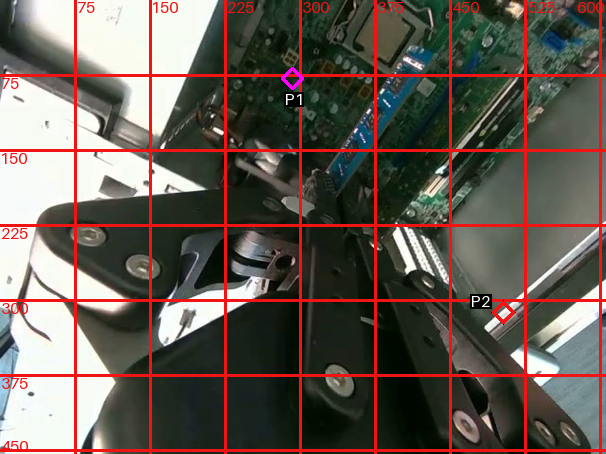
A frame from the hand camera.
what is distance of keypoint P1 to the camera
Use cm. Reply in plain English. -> Keypoint P1 lies at roughly 31.4 centimetres from the camera.
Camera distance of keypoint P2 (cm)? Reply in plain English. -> The camera sees keypoint P2 at a depth of 24.2 centimetres.
